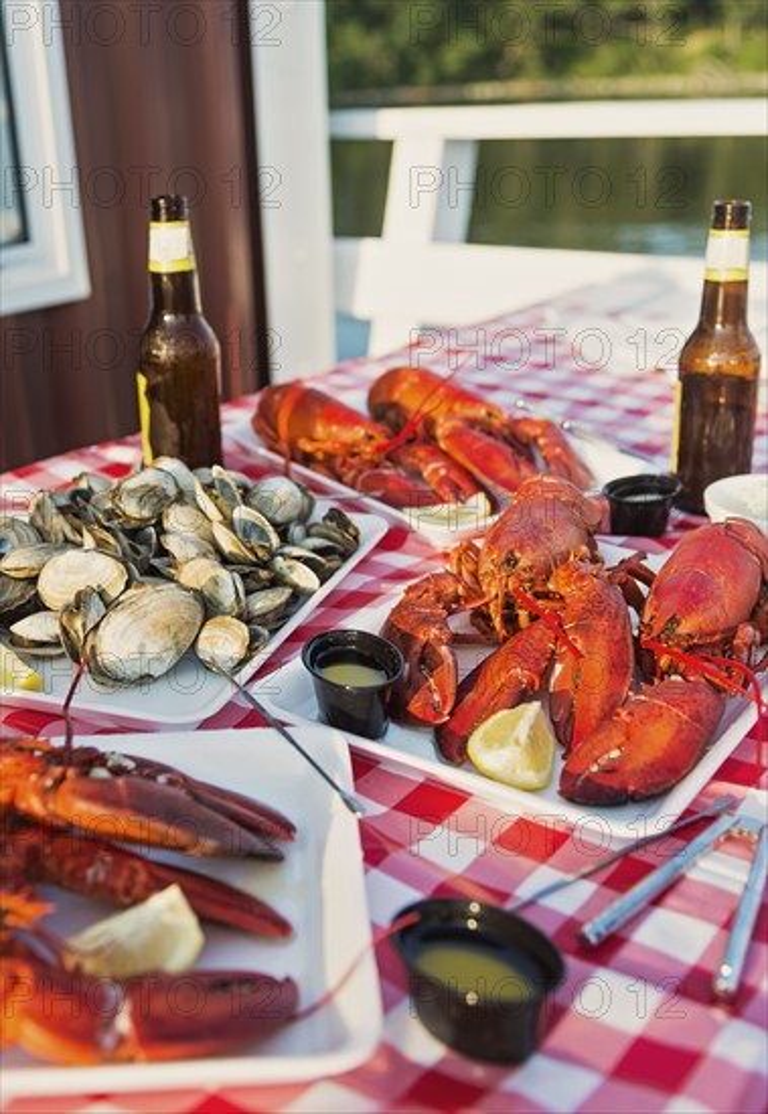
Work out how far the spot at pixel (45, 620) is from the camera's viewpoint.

That's 102.5 cm.

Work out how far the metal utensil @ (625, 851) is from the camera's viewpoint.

That's 86.4 cm.

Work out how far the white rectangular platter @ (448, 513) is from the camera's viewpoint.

That's 125.5 cm.

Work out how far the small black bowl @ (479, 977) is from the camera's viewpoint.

That's 77.1 cm.

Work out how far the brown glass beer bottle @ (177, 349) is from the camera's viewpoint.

That's 125.1 cm.

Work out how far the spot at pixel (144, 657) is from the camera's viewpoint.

That's 98.3 cm.

